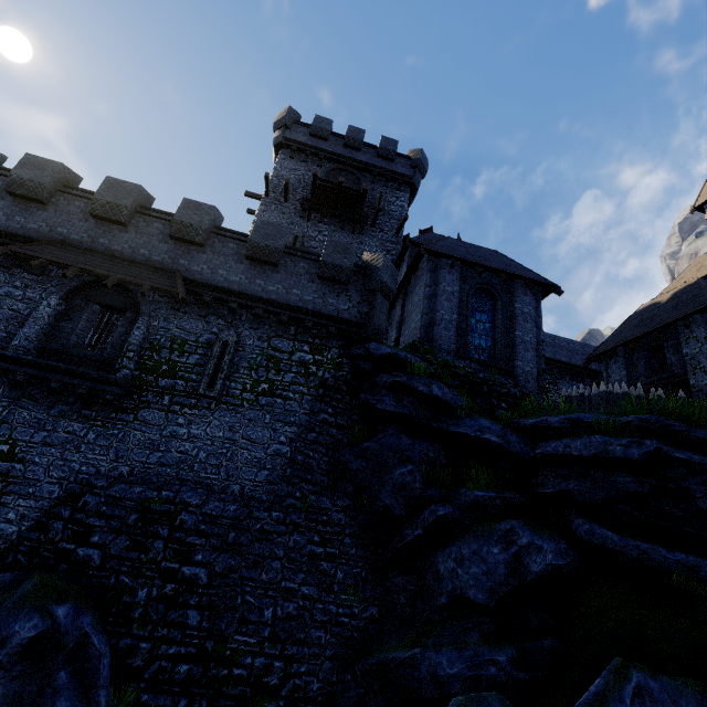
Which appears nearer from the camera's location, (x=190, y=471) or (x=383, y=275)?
(x=190, y=471)

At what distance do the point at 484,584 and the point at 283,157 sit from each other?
26714mm

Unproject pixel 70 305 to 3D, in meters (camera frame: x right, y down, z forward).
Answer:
(-10.58, -1.79, 13.20)

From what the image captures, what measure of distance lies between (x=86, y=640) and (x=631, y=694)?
10.9m

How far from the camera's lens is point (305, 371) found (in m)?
13.6

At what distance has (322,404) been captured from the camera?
1315cm

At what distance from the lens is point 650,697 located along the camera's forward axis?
5.29m

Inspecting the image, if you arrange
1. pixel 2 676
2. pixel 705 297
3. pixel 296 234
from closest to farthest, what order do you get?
pixel 2 676 < pixel 705 297 < pixel 296 234

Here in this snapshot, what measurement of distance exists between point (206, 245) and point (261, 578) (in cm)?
1215

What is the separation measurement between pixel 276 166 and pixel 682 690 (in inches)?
1118

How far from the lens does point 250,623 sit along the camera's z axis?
9.96 m

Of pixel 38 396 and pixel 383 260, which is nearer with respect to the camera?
pixel 38 396

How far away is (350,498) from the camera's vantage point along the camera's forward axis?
1184cm

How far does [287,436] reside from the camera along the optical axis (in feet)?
41.4

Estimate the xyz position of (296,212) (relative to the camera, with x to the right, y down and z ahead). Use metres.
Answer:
(-3.77, -9.33, 23.41)

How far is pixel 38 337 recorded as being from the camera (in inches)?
482

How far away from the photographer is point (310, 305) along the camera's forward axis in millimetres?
14312

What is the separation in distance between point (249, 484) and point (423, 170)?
82.8ft

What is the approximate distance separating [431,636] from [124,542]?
8.76 meters

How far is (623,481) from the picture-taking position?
9.16 meters

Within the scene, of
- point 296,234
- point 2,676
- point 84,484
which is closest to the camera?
point 2,676

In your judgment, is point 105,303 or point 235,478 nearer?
point 235,478

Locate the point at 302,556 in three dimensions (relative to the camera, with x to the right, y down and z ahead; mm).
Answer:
(-1589, 6272, 10938)
